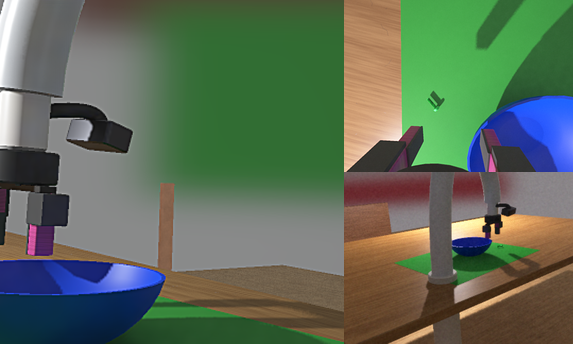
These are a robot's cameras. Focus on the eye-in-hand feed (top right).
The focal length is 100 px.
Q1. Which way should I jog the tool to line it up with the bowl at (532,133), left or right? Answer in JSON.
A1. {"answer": "right"}

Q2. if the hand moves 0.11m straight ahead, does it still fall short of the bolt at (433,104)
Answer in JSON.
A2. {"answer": false}

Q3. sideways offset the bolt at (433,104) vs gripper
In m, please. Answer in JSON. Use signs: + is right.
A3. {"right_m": -0.034}

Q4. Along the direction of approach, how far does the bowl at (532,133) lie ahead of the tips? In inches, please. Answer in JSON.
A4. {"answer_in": 2.0}

